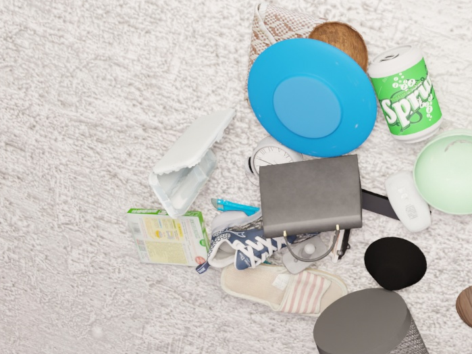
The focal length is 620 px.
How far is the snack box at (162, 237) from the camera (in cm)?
132.0
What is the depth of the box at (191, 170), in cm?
108.4
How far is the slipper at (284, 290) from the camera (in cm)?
125.4
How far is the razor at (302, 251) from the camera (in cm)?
116.9
